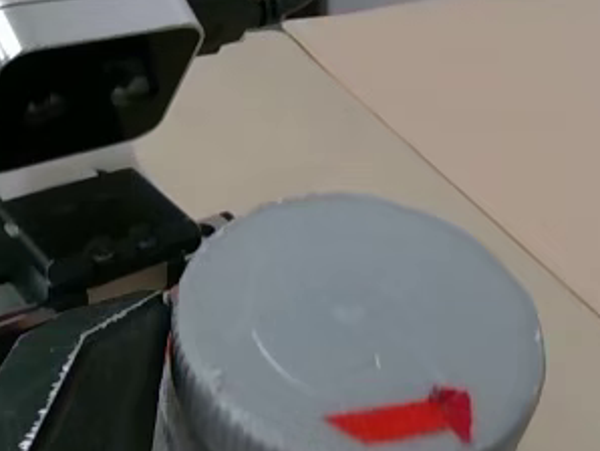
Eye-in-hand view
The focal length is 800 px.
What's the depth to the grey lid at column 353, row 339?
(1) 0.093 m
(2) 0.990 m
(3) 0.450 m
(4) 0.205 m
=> 1
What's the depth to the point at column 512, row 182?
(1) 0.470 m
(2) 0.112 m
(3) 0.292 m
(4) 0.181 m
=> 1
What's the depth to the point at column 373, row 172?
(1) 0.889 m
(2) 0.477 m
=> 2
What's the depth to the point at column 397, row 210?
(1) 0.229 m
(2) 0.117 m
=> 2
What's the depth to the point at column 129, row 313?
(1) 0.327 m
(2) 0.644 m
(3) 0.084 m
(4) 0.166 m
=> 3
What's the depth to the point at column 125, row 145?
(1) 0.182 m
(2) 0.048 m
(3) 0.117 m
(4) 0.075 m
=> 1
